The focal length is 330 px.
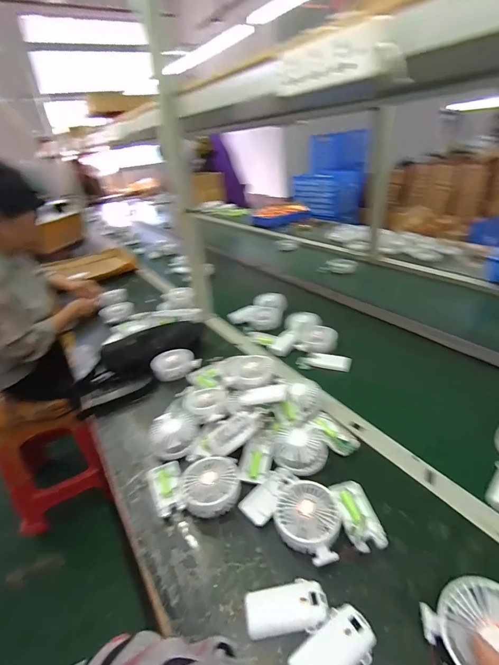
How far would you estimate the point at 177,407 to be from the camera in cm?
70.6

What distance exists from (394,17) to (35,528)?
6.016 ft

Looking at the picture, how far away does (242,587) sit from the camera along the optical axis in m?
0.430

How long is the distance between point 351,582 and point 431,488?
194mm

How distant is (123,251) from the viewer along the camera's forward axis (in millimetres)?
2066

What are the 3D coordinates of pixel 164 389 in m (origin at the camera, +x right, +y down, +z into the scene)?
(-0.216, 0.145, 0.840)

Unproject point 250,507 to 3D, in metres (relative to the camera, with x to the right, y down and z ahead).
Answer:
(0.001, 0.265, 0.504)

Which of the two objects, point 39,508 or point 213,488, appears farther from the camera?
point 39,508

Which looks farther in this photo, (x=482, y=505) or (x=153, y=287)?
(x=153, y=287)

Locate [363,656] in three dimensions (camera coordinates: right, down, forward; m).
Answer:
(0.121, 0.344, 0.354)

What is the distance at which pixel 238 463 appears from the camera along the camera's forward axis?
1.877 ft

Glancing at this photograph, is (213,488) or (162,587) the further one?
(213,488)

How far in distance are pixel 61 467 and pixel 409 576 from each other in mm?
1551

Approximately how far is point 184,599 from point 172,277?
5.248 ft

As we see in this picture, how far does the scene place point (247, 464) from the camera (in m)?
0.571

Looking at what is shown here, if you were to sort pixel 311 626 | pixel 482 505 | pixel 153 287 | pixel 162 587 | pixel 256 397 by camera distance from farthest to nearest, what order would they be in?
1. pixel 153 287
2. pixel 256 397
3. pixel 482 505
4. pixel 162 587
5. pixel 311 626

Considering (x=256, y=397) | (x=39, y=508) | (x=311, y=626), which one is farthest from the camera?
(x=39, y=508)

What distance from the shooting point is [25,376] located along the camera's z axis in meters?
1.137

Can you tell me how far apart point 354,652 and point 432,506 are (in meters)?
0.228

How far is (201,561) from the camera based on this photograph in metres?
0.465

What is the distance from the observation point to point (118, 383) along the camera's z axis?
0.836m

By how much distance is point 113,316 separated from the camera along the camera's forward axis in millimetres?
1164

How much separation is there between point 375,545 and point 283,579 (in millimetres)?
130
